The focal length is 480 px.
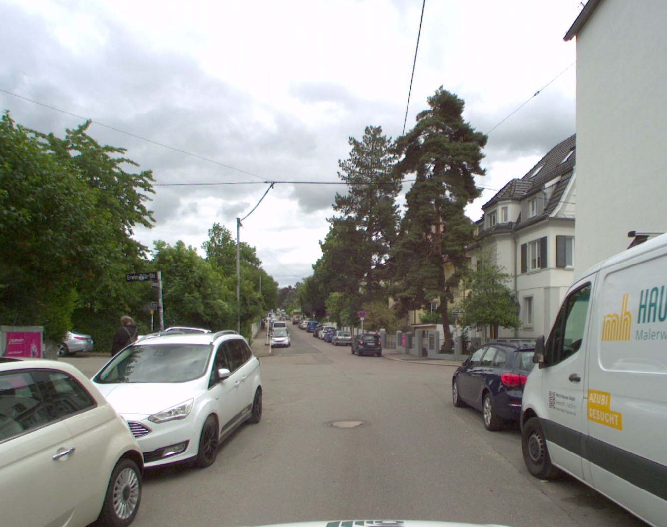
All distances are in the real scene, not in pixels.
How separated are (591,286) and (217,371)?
15.7 feet

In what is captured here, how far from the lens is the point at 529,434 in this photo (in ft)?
17.2

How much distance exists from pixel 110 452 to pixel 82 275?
7.14 meters

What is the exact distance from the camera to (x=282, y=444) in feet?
22.2

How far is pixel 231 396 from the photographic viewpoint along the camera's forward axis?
682 cm

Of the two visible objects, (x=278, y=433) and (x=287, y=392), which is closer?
(x=278, y=433)

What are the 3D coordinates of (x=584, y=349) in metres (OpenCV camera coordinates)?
(2.21, 0.74, 4.02)

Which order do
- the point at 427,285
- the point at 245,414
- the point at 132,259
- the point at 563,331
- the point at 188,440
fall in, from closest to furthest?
the point at 563,331 < the point at 188,440 < the point at 245,414 < the point at 132,259 < the point at 427,285

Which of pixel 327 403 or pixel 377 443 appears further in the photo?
pixel 327 403

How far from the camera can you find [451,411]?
9568mm

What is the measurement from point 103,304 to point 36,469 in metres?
24.8

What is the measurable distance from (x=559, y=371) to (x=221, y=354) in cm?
576

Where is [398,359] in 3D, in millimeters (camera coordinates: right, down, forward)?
(4088, 5877, 28899)

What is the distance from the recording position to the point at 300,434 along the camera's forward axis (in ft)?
24.1

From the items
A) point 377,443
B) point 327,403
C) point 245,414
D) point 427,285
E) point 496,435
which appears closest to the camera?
point 377,443

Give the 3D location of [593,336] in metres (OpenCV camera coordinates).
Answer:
(2.17, 0.60, 3.82)

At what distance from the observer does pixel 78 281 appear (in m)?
9.94

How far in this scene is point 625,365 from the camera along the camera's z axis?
3.29 m

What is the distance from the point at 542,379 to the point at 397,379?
1154 centimetres

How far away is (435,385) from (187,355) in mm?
8708

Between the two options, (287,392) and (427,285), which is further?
(427,285)

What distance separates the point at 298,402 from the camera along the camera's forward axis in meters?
10.8

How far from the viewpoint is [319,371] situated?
18.8 metres
